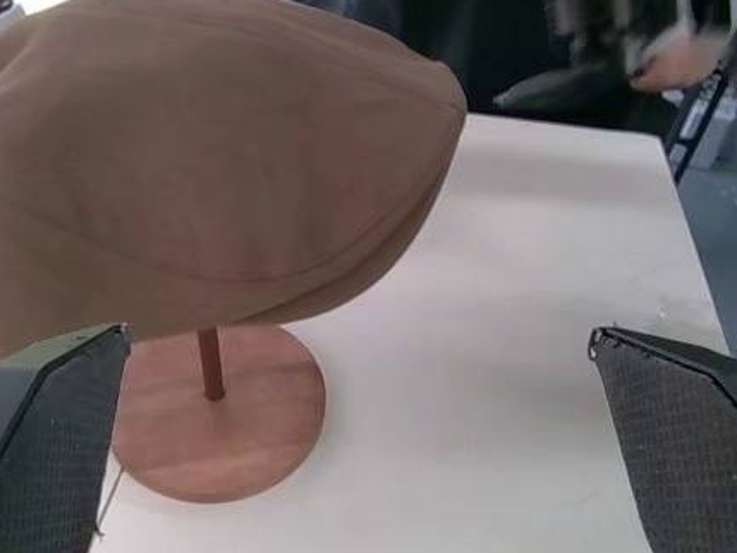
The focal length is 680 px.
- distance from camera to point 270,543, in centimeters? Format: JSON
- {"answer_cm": 36.5}
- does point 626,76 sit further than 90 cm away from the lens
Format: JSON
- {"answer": false}
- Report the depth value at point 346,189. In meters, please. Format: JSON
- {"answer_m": 0.248}
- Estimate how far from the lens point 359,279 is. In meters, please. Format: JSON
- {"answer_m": 0.254}
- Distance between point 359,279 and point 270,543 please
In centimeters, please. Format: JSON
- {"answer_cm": 19.1}
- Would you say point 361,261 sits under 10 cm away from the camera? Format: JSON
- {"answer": false}
